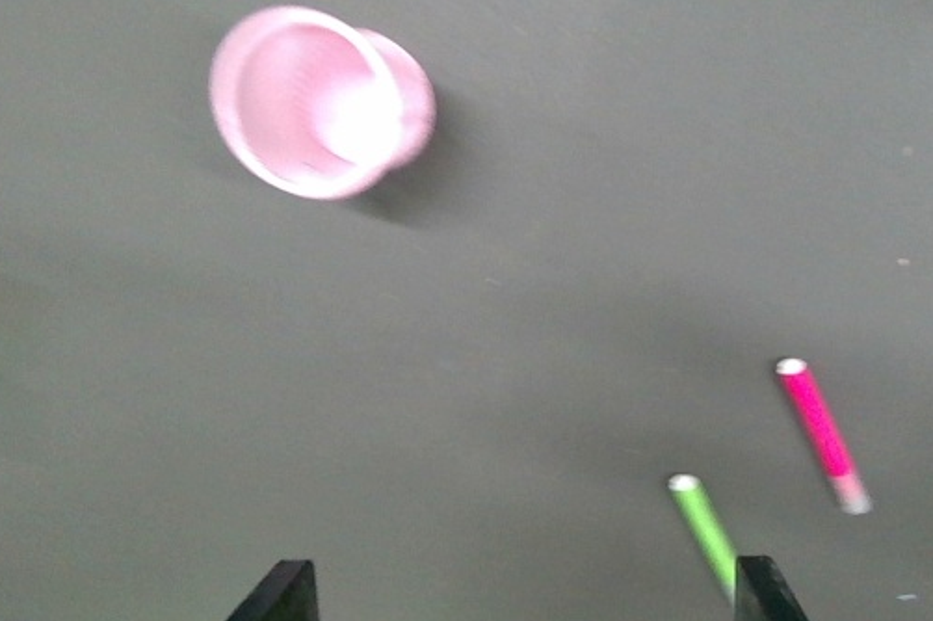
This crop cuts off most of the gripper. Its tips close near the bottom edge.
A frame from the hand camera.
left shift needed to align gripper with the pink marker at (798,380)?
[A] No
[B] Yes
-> A
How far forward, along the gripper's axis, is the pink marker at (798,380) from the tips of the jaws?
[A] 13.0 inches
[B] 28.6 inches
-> A
